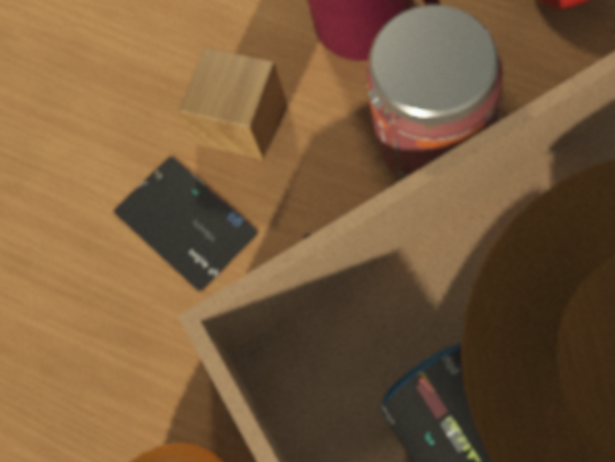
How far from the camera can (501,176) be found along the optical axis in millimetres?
647

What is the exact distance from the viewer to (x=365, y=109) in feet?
2.287

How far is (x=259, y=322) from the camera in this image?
630 mm

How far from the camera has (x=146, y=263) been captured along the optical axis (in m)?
0.679

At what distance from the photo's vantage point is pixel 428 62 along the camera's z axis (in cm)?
58.8

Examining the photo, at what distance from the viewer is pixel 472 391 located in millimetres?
550

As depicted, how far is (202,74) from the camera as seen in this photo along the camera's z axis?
668 millimetres
